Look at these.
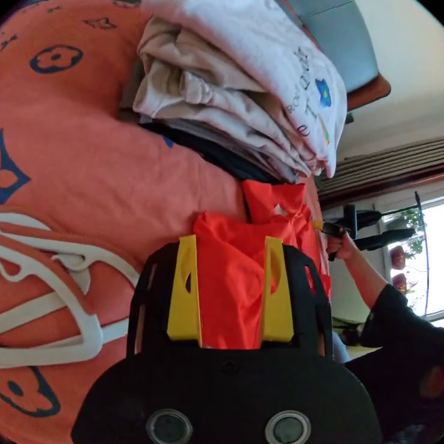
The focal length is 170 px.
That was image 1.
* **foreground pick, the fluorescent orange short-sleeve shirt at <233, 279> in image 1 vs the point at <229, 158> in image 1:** The fluorescent orange short-sleeve shirt at <233, 279> in image 1.
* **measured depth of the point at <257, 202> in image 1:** 25.4 centimeters.
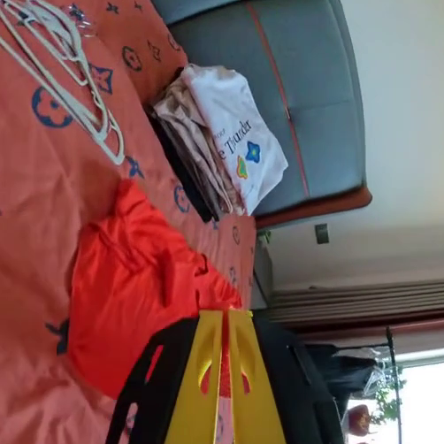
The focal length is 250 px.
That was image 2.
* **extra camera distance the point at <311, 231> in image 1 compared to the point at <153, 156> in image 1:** 29.8 centimeters.
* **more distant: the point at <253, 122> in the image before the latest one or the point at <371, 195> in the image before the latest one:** The point at <371, 195> in the image before the latest one.
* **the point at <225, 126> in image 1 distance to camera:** 16.0 centimeters.
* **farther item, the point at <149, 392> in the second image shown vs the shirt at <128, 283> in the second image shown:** The shirt at <128, 283> in the second image shown.
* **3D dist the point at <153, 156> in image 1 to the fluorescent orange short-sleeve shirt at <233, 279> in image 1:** 14.4 centimeters.
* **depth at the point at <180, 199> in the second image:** 60.5 centimeters.
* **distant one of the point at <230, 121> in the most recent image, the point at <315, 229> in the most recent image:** The point at <315, 229> in the most recent image.
